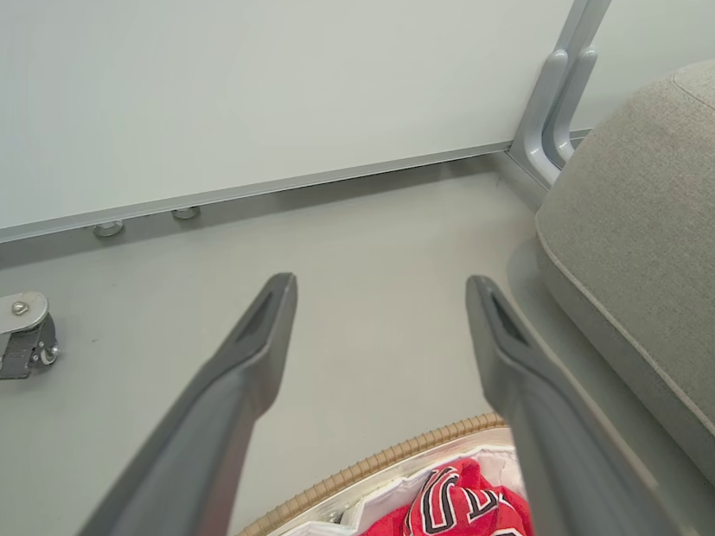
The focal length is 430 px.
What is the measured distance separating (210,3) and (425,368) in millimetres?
447

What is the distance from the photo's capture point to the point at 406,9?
1.560 ft

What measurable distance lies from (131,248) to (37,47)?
273mm

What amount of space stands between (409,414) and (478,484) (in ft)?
0.52

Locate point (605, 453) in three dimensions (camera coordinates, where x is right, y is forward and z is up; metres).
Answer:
(0.038, 0.062, -0.028)

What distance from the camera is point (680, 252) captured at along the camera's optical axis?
1.162 ft

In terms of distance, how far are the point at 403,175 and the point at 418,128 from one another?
5.56 inches

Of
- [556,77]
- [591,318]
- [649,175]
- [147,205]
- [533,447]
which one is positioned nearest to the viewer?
[533,447]

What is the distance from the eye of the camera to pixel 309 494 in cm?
26.9

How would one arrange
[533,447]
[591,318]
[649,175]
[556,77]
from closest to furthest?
1. [533,447]
2. [649,175]
3. [591,318]
4. [556,77]

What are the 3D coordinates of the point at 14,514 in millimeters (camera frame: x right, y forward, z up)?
(-306, 367, -221)

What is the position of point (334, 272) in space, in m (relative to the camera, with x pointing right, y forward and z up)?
(-0.031, 0.588, -0.006)

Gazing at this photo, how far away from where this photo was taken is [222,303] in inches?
21.12

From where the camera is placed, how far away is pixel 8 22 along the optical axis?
13.42 inches

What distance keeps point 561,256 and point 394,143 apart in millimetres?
286

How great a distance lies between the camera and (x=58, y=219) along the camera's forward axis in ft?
1.61

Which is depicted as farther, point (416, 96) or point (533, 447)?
point (416, 96)

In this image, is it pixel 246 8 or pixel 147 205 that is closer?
pixel 246 8

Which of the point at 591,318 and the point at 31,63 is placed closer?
the point at 31,63

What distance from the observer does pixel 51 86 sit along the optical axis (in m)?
0.39

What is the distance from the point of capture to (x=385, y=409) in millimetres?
467

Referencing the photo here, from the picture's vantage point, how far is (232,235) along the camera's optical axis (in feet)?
2.02
